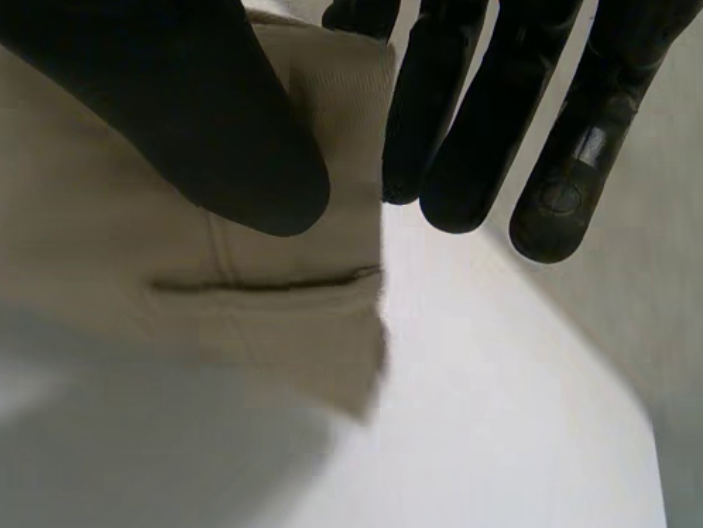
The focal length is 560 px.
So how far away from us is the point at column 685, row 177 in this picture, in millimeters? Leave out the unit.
559
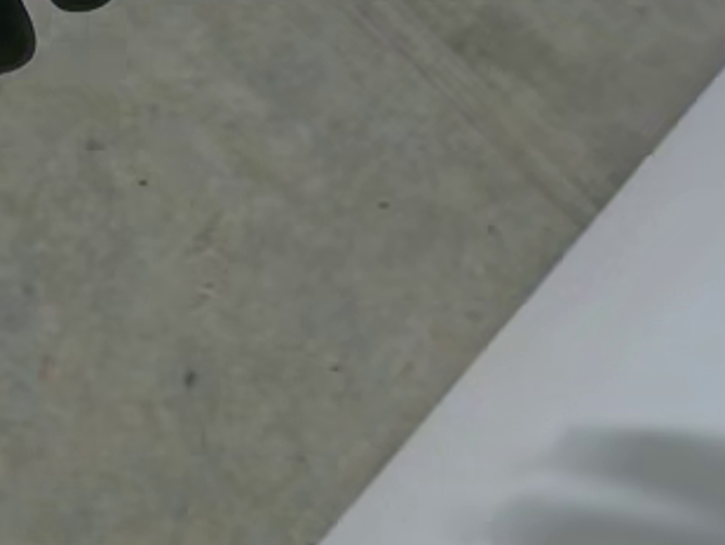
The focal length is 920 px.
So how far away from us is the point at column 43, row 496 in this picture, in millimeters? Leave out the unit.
420
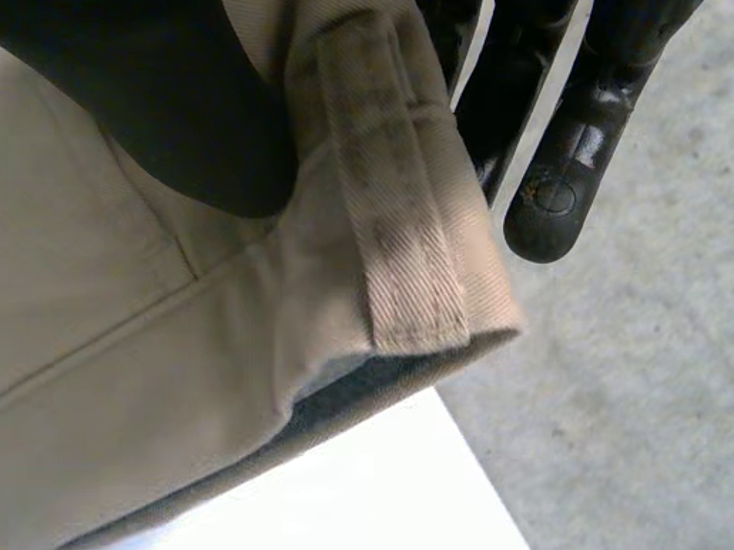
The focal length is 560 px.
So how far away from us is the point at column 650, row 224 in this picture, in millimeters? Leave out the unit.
599
